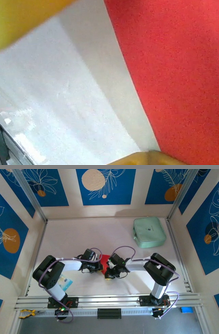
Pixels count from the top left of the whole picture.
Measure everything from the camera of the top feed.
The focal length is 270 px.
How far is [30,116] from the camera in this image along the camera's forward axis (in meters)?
0.183

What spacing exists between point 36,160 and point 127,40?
0.579 ft

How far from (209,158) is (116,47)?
1.66 inches

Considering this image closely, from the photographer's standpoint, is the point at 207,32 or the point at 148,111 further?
the point at 148,111

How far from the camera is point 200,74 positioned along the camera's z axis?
0.203ft

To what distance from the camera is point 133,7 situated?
0.069 metres

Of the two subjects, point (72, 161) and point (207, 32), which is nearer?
point (207, 32)

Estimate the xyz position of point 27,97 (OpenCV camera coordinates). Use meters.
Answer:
(-0.050, 0.009, 0.172)

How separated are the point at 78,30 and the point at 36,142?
0.129 metres

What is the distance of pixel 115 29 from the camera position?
0.079 metres

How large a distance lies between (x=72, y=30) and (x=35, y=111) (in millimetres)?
87

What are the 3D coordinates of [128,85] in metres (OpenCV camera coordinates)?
(0.006, 0.001, 0.086)

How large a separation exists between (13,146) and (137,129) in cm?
21.4

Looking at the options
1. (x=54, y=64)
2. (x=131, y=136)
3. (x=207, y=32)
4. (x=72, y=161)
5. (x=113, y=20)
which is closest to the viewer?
(x=207, y=32)

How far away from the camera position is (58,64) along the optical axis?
0.387 feet

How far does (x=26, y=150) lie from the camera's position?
23.5 cm

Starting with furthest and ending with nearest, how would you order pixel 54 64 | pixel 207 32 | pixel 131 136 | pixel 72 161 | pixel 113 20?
pixel 72 161 > pixel 54 64 > pixel 131 136 > pixel 113 20 > pixel 207 32

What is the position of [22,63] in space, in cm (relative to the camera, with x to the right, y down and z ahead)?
(-4.7, -1.1, 15.2)

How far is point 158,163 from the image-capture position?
0.082m

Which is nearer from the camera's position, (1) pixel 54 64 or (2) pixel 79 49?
(2) pixel 79 49

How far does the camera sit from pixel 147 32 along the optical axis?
0.069 m

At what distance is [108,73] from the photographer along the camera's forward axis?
0.092 metres
